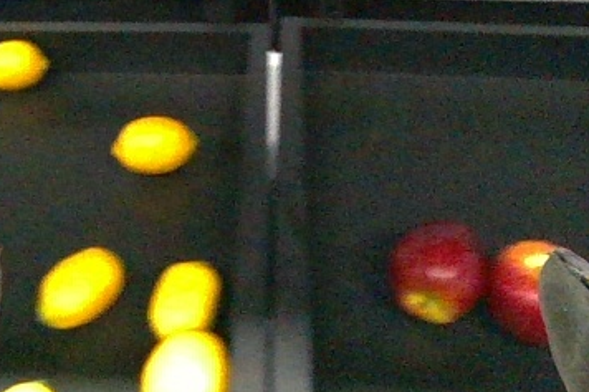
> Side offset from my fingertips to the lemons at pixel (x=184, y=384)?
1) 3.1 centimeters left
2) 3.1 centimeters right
1
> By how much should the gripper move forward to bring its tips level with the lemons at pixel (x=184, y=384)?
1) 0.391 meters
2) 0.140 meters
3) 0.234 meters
3
